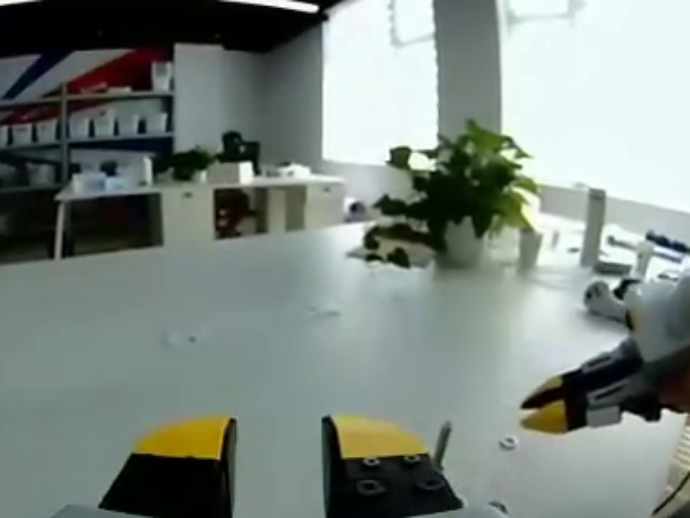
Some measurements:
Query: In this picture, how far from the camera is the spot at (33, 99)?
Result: Approximately 321.8 cm
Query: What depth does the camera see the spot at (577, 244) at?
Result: Approximately 121.4 cm
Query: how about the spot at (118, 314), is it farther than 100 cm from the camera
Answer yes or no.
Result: No
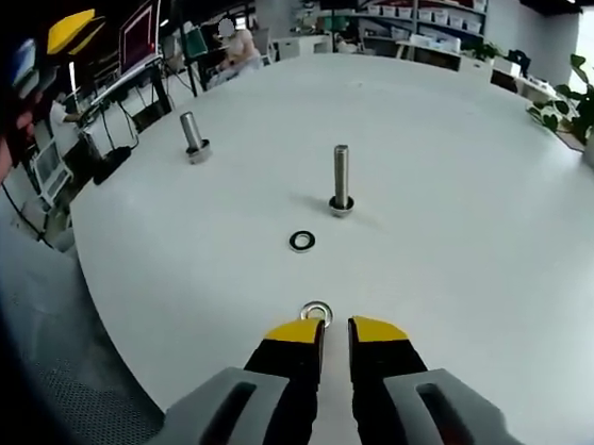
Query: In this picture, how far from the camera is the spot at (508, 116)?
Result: Approximately 32.4 cm
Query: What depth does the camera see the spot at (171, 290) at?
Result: Approximately 15.7 cm
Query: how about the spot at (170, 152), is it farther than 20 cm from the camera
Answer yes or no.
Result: Yes
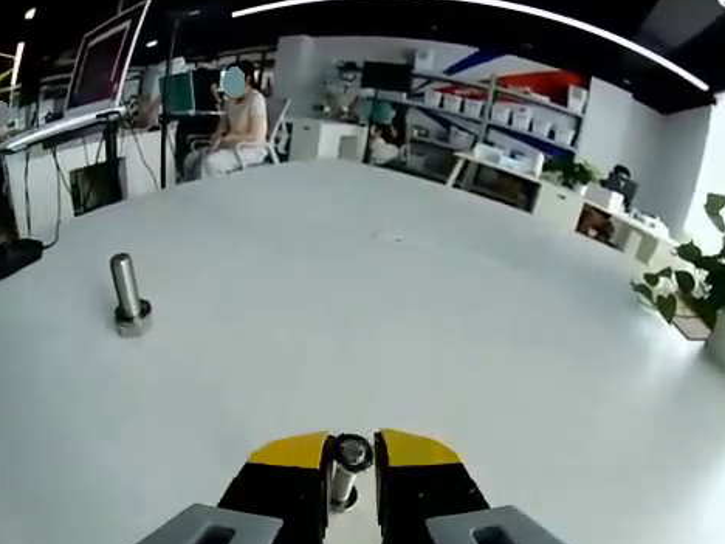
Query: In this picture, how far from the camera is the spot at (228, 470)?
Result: Approximately 14.8 cm
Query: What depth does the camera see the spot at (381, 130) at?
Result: Approximately 399.0 cm
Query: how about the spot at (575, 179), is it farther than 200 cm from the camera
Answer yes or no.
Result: Yes
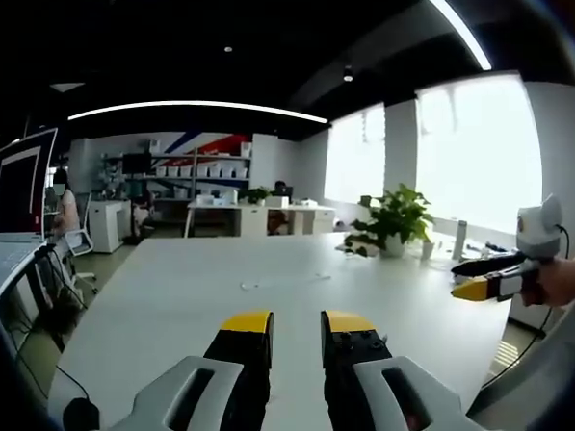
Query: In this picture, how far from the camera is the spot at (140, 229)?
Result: Approximately 368.8 cm
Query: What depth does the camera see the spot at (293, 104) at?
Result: Approximately 425.7 cm
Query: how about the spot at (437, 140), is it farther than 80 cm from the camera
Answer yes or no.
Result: Yes
